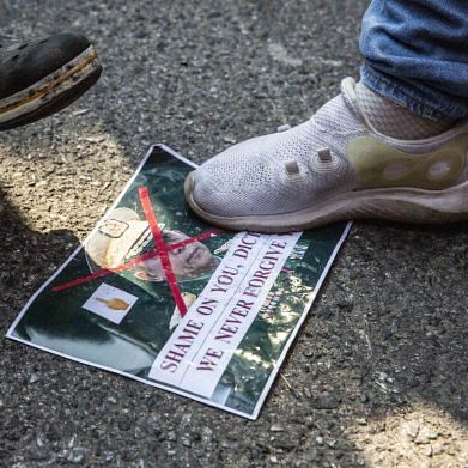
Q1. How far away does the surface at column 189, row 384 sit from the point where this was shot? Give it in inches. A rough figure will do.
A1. 38in

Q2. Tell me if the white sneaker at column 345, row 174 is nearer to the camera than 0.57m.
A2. no

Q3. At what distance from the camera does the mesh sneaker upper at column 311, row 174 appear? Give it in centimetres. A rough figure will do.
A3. 106cm

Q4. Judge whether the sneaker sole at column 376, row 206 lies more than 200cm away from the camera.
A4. no

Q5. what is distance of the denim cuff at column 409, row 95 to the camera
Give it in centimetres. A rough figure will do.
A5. 102cm

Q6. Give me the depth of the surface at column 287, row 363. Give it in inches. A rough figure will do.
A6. 39in

